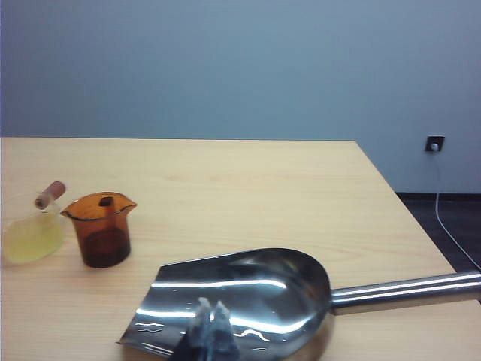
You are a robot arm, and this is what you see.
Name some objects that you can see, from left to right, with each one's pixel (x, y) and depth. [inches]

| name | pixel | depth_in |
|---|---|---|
| clear glass beaker | [29, 233] | 14.1 |
| amber glass beaker | [99, 221] | 13.2 |
| metal scoop | [282, 304] | 11.5 |
| black wall socket | [438, 140] | 74.4 |

